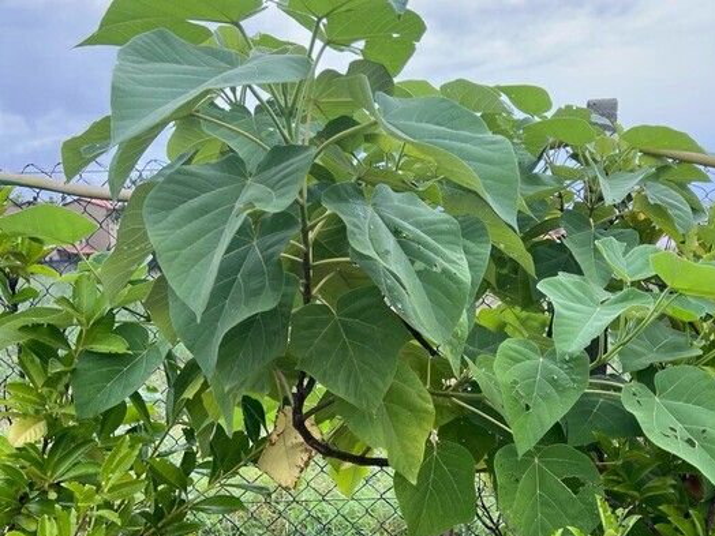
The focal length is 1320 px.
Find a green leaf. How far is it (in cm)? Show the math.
Location: (183, 78)
Edge pixels: (111, 93), (306, 57)
Size in the image = √((306 - 111)² + (93 - 57)²) = 198 px
Physical size ≈ 30.8 cm
Distance = focal length · physical size / size in the image = 1320 · 30.8 / 198 = 205.3 cm
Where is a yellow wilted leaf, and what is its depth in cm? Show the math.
Location: (285, 452)
Edge pixels: (283, 486), (288, 407)
Size in the image = √((288 - 283)² + (486 - 407)²) = 79 px
Physical size ≈ 15.3 cm
Distance = focal length · physical size / size in the image = 1320 · 15.3 / 79 = 255.6 cm
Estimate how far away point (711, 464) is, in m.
2.244
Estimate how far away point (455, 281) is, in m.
2.145
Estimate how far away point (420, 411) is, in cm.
234.9
